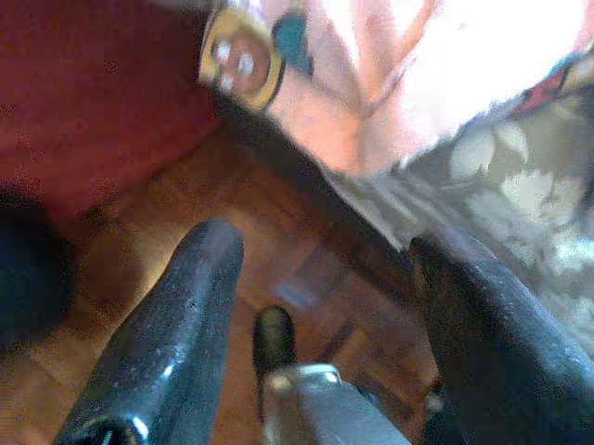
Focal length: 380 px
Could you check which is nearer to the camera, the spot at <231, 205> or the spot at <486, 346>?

The spot at <486, 346>

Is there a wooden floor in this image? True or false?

True

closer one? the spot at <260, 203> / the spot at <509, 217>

The spot at <509, 217>

